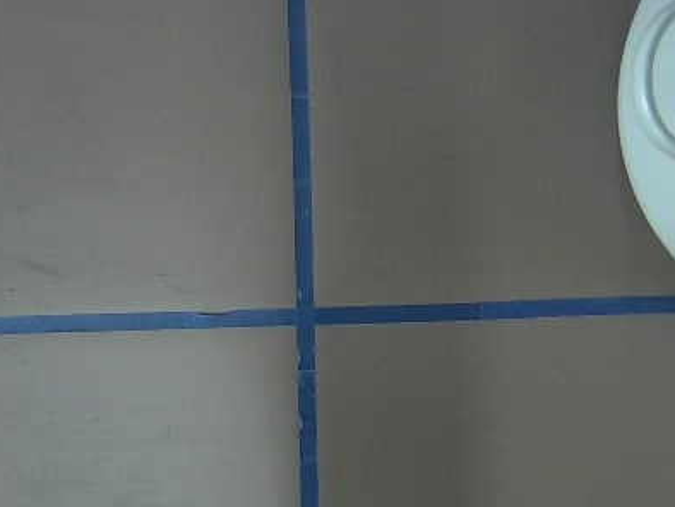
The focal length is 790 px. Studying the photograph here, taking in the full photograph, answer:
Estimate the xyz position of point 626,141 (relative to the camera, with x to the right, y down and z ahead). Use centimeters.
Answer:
(14.4, -5.6, 40.9)

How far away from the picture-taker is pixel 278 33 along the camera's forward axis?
42.8 centimetres

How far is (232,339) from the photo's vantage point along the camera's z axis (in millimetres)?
439

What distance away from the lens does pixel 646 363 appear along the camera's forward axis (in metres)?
0.457

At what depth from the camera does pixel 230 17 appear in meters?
0.426

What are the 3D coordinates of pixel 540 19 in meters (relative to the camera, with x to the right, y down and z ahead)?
(0.109, -0.127, 0.438)

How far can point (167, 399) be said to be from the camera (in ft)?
1.442

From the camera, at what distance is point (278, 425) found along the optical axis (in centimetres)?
44.5

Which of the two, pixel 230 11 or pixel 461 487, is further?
pixel 461 487

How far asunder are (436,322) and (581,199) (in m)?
0.104

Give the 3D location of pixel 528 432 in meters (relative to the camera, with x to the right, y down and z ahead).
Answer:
(0.106, 0.100, 0.455)

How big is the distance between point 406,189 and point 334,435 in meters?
0.144

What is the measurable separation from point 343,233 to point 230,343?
0.088m

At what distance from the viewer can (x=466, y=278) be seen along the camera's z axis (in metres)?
0.446

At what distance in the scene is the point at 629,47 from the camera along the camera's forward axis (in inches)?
16.06

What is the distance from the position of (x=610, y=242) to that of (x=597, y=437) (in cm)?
11.0

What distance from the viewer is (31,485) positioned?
438 mm

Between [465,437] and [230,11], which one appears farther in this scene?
[465,437]

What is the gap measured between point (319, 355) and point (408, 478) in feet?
0.284

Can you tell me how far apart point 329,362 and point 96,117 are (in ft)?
0.613
